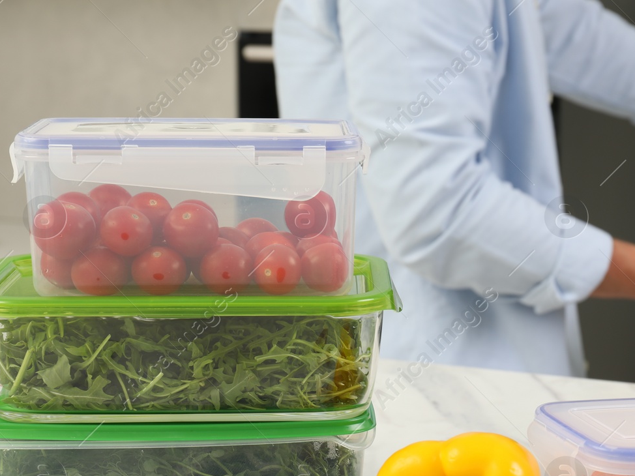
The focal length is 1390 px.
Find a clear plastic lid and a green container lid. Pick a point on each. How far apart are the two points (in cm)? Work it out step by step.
Clear plastic lid: at (193, 152), depth ≈ 70.2 cm
Green container lid: at (24, 299), depth ≈ 69.6 cm
Difference in the image plane ≈ 11.1 cm
Depth difference = 70.2 - 69.6 = 0.6 cm
Total distance = sqrt(difference in the image plane^2 + depth difference^2) = sqrt(11.1^2 + 0.6^2) = 11.1 cm
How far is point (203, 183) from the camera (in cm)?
70.9
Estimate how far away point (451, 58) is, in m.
1.05
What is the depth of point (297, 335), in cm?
71.6
